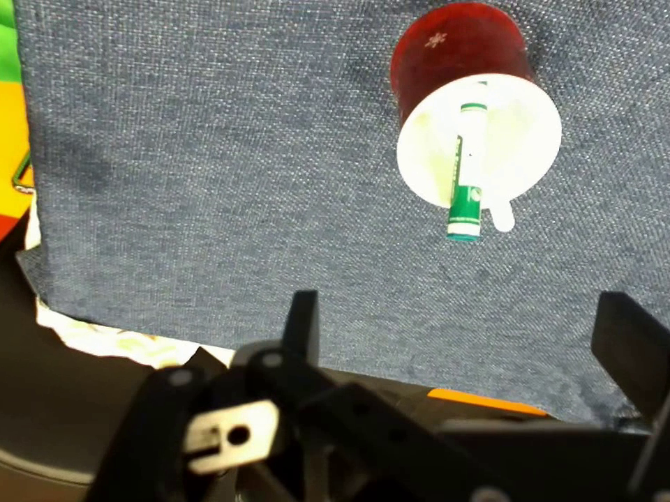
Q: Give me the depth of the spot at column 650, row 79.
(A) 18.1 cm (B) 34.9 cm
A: B
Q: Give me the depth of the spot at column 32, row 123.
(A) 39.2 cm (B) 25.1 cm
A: A
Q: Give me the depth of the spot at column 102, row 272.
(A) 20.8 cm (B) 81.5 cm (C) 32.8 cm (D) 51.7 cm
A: D
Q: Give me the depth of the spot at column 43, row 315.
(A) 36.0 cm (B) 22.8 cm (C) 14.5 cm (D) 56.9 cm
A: D
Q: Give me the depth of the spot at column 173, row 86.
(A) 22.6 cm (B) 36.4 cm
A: B
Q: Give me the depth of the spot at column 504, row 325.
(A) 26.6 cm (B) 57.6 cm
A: B
